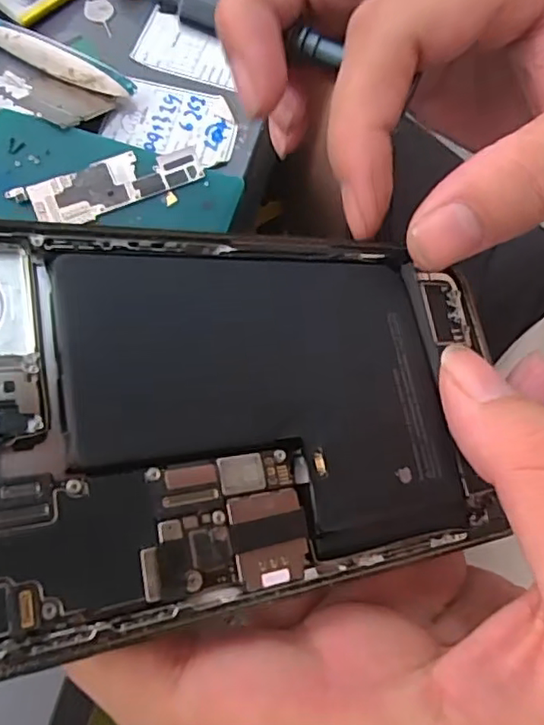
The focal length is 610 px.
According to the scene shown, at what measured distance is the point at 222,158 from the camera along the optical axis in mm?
266

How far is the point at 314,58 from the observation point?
0.572 ft

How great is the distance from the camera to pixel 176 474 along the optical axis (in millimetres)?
116

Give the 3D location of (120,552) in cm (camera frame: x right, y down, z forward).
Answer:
(-2.7, 3.3, 10.7)

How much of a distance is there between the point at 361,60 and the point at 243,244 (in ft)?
0.185

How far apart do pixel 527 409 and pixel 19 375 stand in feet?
0.344

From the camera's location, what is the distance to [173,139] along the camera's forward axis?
0.878 ft

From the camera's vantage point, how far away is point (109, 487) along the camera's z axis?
0.110m

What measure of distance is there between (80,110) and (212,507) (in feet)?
0.686

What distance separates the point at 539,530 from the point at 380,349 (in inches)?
2.05

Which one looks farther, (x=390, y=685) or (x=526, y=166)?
(x=526, y=166)

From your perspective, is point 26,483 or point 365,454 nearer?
point 26,483

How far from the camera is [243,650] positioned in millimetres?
112

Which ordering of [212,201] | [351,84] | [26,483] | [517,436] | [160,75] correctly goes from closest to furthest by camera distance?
[26,483]
[517,436]
[351,84]
[212,201]
[160,75]

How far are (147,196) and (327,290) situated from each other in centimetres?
12.0

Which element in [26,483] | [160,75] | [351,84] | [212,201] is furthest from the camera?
[160,75]

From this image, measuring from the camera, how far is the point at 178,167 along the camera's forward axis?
24.1 cm

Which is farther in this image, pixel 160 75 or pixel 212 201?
pixel 160 75

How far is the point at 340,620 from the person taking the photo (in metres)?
0.126

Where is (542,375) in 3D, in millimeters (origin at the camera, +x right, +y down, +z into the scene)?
(73, 3, 165)

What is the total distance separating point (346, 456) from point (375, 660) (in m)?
0.039

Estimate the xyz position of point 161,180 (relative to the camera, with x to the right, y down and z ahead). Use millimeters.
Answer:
(-45, -73, 240)

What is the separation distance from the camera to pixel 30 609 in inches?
3.85
